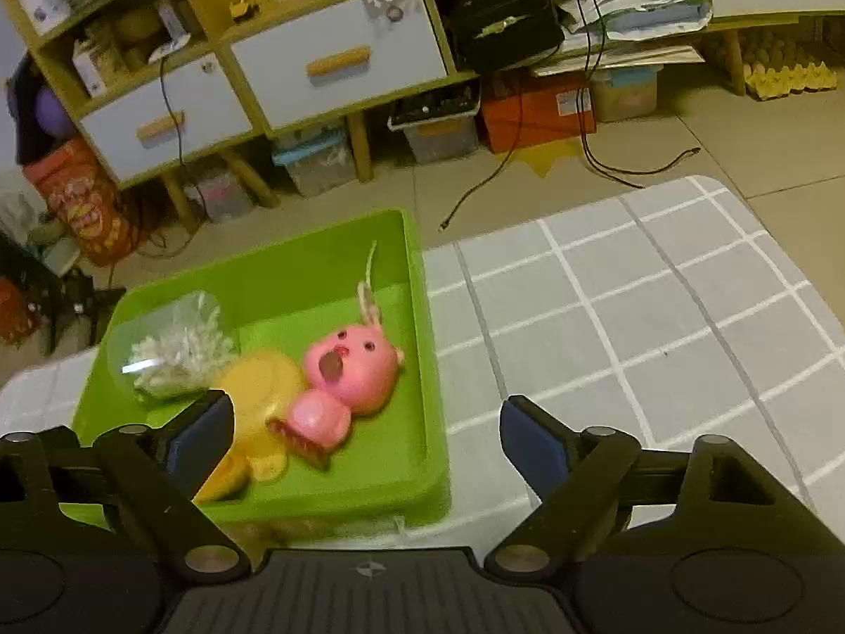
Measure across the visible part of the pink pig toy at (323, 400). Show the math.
Actual size: about 8.3 cm
Edge pixels: (286, 440), (385, 335)
Size in pixels = sqrt((385 - 286)^2 + (440 - 335)^2) = 144 px
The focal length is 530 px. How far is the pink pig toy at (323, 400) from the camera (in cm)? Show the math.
Depth = focal length * actual size / size in pixels = 530 * 8.3 / 144 = 30.5 cm
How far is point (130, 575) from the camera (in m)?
0.049
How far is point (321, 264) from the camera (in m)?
0.378
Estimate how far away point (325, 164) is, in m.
1.099
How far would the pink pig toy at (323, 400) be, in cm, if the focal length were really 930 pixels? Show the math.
Depth = focal length * actual size / size in pixels = 930 * 8.3 / 144 = 53.6 cm
